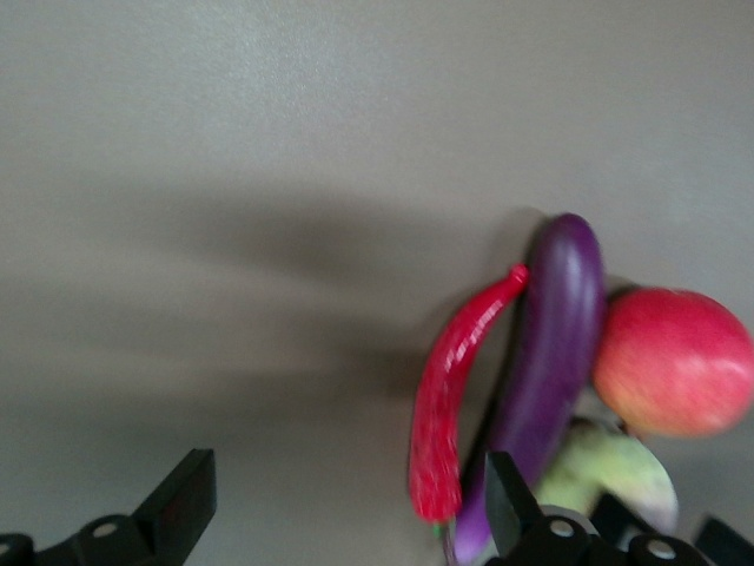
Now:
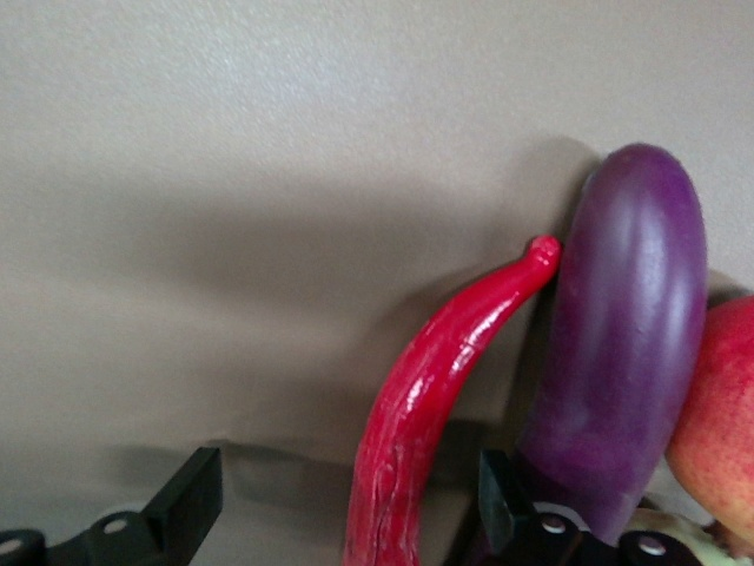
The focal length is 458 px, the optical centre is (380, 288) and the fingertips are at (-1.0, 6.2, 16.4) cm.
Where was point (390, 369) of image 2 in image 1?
[435, 343]
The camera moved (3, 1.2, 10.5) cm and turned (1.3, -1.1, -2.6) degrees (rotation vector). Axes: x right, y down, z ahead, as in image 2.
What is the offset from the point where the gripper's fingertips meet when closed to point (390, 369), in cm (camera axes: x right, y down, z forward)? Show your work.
In image 1: (435, 343)
Lens distortion: small
With the camera's turn undone = (435, 343) rotated by (-1.3, 1.1, 2.6) degrees = (441, 356)
Parallax in x = 441 − 390 = 51 px
Pixels from centre = 441 − 380 = 61 px
Depth = (focal length × move right − pixels from centre × move ahead) / parallax = (458 × 3 − 61 × 10.5) / 51 = (1374 − 640.5) / 51 = 733.5 / 51 = 14.4 cm
Right of the camera = (x − centre x) × depth / focal length = (390 − 380) × 14.4 / 458 = 0.3 cm
Down from the camera = (y − centre y) × depth / focal length = (369 − 288) × 14.4 / 458 = 2.5 cm
From the fingertips = (right, down, depth) − fingertips = (0.3, 2.5, 14.4) − (-1.0, 6.2, 16.4) = (1.3, -3.7, -2.0) cm
If I closed now, would that point be between the fingertips? no
